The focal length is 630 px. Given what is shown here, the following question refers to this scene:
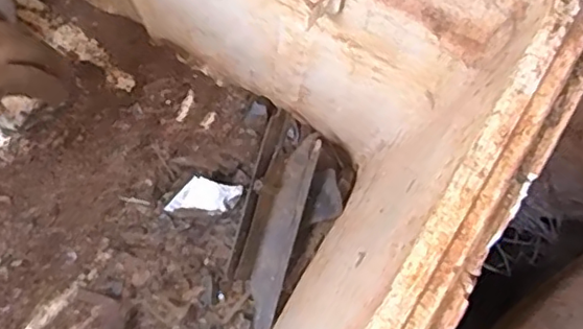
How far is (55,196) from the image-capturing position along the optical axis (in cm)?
58.6

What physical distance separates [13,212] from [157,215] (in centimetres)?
13.5

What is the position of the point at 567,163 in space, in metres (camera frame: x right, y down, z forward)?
(0.221, -0.001, 0.510)

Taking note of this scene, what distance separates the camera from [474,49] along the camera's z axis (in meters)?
0.313

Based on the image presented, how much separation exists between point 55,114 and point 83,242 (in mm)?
125

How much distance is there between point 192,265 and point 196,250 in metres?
0.014

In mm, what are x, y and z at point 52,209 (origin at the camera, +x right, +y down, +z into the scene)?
(-221, 41, 585)

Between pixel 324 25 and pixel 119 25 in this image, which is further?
pixel 119 25

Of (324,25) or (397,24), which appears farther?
(324,25)

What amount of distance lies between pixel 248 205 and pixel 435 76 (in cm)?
24.7

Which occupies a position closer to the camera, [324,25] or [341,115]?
[324,25]

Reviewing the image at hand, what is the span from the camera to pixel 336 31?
14.75 inches

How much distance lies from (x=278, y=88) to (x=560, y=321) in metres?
0.311

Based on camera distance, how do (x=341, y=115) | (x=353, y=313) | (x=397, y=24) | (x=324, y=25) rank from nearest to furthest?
1. (x=353, y=313)
2. (x=397, y=24)
3. (x=324, y=25)
4. (x=341, y=115)

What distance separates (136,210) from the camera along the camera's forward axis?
59.4 centimetres

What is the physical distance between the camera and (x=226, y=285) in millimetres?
561

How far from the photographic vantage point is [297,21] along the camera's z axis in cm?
38.8

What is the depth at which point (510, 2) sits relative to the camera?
0.279 meters

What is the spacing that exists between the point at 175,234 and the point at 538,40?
0.412 m

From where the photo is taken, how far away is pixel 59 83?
0.528 meters

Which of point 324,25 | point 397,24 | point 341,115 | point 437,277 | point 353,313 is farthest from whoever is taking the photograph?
point 341,115

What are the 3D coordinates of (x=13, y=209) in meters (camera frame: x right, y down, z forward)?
(-0.259, 0.042, 0.587)

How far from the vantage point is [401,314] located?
22.4cm
